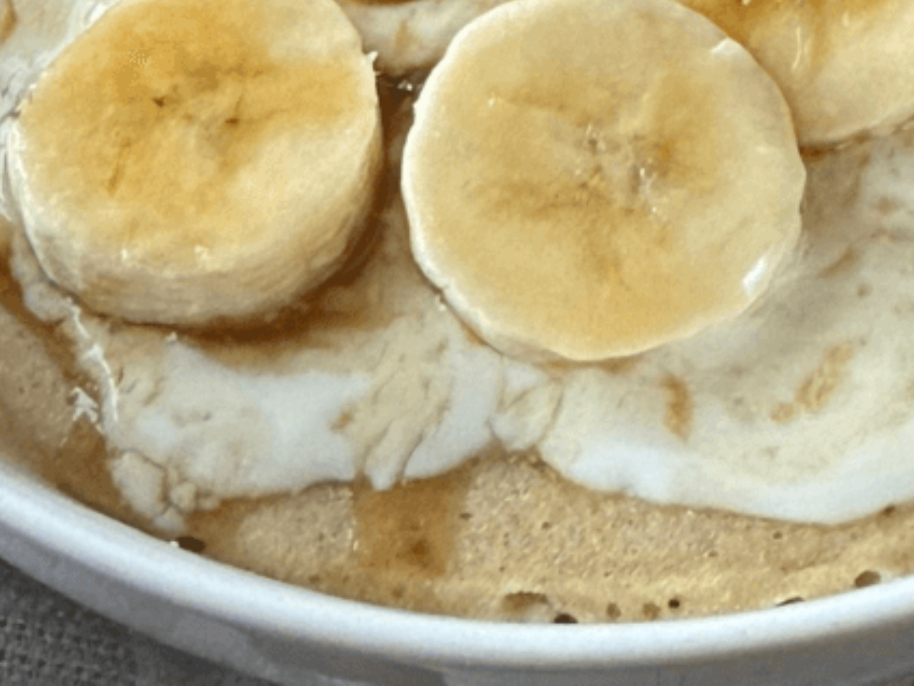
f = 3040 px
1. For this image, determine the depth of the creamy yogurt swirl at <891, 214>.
Around 9.4 inches
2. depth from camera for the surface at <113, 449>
Around 9.1 inches
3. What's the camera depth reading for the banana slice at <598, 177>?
Around 9.0 inches
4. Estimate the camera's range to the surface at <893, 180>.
Around 9.4 inches
